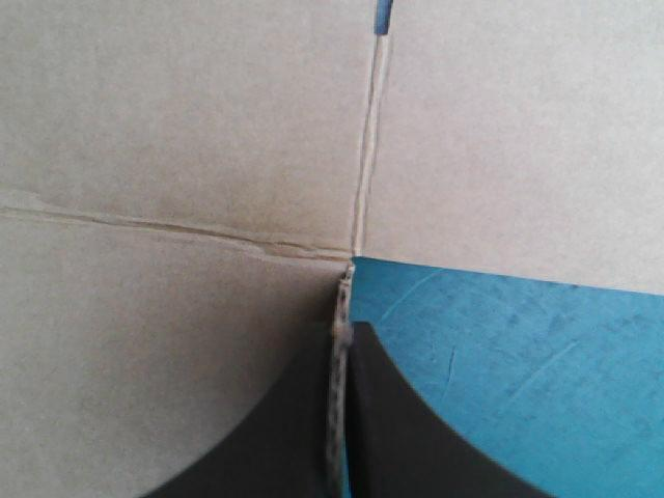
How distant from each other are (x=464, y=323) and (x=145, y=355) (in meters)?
0.094

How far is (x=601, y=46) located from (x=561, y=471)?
5.19 inches

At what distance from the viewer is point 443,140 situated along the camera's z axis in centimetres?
13.9

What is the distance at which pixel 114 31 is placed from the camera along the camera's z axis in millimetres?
131

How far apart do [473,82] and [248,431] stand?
103 mm

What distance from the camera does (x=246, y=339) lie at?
0.485 ft

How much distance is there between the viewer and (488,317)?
155 mm

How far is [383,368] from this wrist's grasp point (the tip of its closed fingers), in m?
0.029

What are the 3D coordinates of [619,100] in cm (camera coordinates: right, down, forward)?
(7.6, -3.3, 13.7)

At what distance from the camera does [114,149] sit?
13.8cm

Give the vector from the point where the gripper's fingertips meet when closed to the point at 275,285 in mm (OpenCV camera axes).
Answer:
(-17, -15, 23)

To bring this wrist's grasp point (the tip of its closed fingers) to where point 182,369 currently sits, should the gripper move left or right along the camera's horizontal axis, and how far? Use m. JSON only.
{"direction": "left", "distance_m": 0.044}

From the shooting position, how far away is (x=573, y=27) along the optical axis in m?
0.133

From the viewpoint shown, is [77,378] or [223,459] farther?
[77,378]

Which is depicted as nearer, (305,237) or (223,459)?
(223,459)

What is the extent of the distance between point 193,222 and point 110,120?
0.112ft

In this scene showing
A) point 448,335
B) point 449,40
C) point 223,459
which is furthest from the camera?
point 448,335

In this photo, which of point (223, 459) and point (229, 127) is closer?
point (223, 459)

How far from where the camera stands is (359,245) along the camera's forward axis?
0.479 ft

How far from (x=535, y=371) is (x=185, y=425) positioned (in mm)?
107

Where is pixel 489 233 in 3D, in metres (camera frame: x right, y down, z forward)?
(0.045, 0.003, 0.147)

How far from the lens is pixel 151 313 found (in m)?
0.147

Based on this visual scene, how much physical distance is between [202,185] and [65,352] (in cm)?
6.3

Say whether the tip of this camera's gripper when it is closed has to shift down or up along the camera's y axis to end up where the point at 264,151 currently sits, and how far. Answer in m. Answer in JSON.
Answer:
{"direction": "up", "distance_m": 0.052}

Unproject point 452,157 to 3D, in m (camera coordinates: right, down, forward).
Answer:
(0.033, -0.018, 0.140)

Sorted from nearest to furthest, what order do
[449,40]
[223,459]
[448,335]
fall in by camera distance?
[223,459], [449,40], [448,335]

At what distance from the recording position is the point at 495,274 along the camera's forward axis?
5.98 inches
